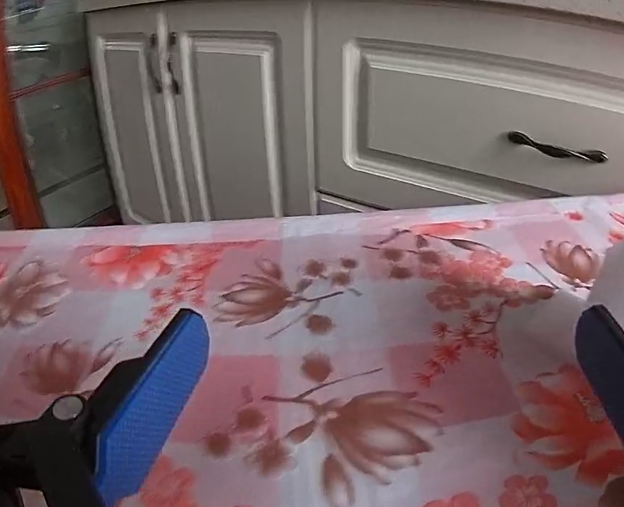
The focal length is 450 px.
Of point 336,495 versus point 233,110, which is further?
point 233,110

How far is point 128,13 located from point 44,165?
64.1 centimetres

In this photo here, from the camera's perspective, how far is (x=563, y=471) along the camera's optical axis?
15.8 cm

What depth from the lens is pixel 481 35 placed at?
1.517ft

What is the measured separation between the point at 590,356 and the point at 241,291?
217 millimetres

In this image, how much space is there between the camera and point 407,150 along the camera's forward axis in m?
0.615

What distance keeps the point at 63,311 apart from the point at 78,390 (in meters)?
0.073

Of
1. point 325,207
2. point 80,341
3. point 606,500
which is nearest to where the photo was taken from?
point 606,500

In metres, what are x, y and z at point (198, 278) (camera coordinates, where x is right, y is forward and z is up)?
(-0.076, 0.295, -0.018)

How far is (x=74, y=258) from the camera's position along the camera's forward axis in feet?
1.044

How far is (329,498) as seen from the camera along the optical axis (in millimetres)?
166

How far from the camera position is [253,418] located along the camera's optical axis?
0.668ft

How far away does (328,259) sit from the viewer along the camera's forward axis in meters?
0.305

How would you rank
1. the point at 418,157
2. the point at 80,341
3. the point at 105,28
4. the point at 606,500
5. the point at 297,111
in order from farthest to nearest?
1. the point at 105,28
2. the point at 297,111
3. the point at 418,157
4. the point at 80,341
5. the point at 606,500

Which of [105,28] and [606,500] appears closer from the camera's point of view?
[606,500]

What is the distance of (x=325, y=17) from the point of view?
1.898 feet

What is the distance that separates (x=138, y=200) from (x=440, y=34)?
95.5 centimetres

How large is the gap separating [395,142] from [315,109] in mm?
144

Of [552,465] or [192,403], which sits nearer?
[552,465]

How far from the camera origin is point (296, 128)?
2.363 ft

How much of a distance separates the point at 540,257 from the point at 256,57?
584 millimetres

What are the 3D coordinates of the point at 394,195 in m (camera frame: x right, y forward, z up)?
(0.124, 0.663, 0.087)

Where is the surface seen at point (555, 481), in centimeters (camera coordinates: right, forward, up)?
(9.8, 15.5, -10.4)
